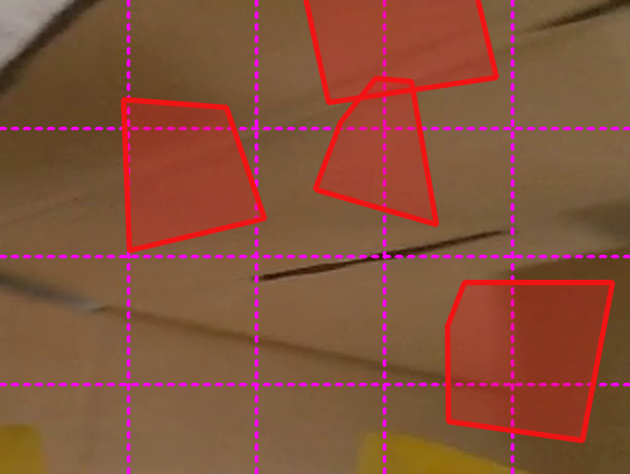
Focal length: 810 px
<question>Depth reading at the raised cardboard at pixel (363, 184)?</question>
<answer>roughly 120 millimetres</answer>
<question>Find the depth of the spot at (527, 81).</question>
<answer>roughly 90 millimetres</answer>
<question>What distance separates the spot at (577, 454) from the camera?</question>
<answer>roughly 134 millimetres</answer>
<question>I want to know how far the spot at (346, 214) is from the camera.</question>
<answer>roughly 133 millimetres</answer>
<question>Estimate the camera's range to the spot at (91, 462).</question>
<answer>roughly 196 millimetres</answer>
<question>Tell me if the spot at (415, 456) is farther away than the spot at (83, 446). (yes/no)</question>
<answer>no</answer>
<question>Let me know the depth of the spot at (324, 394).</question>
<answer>roughly 266 millimetres</answer>
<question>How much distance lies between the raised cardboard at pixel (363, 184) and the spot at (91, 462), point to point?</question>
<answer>roughly 118 millimetres</answer>
